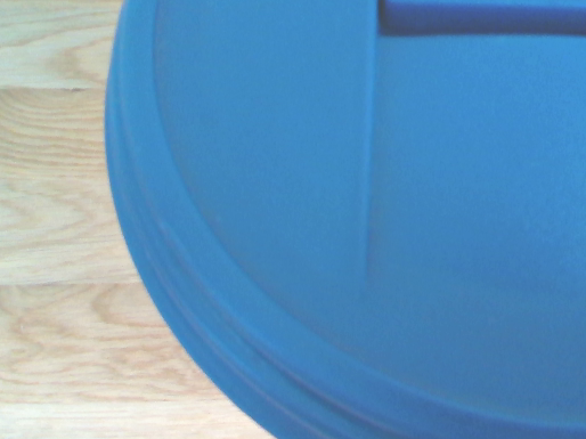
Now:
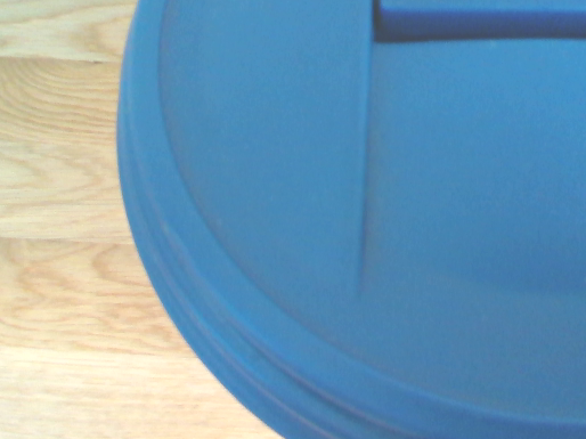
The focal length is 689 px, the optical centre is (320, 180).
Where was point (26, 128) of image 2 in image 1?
[6, 164]
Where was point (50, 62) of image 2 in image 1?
[26, 92]
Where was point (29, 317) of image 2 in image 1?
[27, 370]
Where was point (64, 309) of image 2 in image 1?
[66, 358]
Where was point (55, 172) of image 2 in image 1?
[42, 210]
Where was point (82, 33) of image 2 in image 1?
[58, 59]
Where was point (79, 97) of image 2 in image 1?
[61, 128]
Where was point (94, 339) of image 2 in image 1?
[101, 388]
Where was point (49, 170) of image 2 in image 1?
[35, 208]
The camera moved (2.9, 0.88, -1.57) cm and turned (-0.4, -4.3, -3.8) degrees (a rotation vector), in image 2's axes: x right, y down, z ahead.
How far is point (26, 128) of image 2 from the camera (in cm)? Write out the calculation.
Same point in image 1: (6, 164)
Lens distortion: small
Corrected for the turn = (6, 164) rotated by (0.4, 4.3, 3.8) degrees = (68, 141)
Shift in x = 68 − 26 = 42 px
Pixels from centre = 68 − 320 = -252 px
Depth = (focal length × move right − pixels from centre × move ahead) ÷ shift = (689 × 2.9 − (-252) × (-1.57)) ÷ 42 = (1998.1 − 395.64) ÷ 42 = 1602.46 ÷ 42 = 38.2 cm
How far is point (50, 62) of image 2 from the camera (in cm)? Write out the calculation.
Same point in image 1: (26, 92)
Lens distortion: small
Corrected for the turn = (26, 92) rotated by (0.4, 4.3, 3.8) degrees = (91, 73)
Shift in x = 91 − 50 = 41 px
Pixels from centre = 91 − 320 = -229 px
Depth = (focal length × move right − pixels from centre × move ahead) ÷ shift = (689 × 2.9 − (-229) × (-1.57)) ÷ 41 = (1998.1 − 359.53) ÷ 41 = 1638.57 ÷ 41 = 40.0 cm
